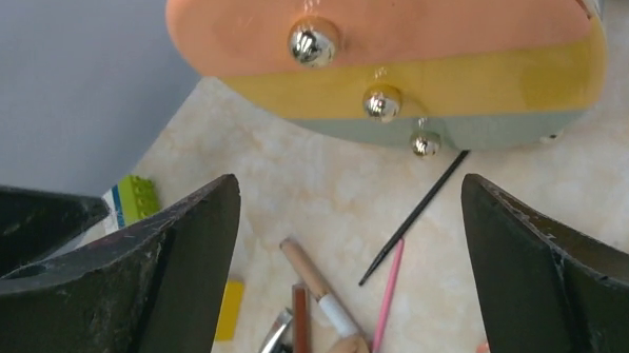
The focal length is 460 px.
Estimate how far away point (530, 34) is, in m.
0.19
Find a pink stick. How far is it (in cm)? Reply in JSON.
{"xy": [400, 243], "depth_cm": 36.7}
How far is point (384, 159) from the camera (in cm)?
40.4
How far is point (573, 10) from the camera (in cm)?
17.6
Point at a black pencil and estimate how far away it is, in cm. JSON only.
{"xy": [456, 162], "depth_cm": 37.0}
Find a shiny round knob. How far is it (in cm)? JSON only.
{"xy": [314, 33], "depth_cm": 19.6}
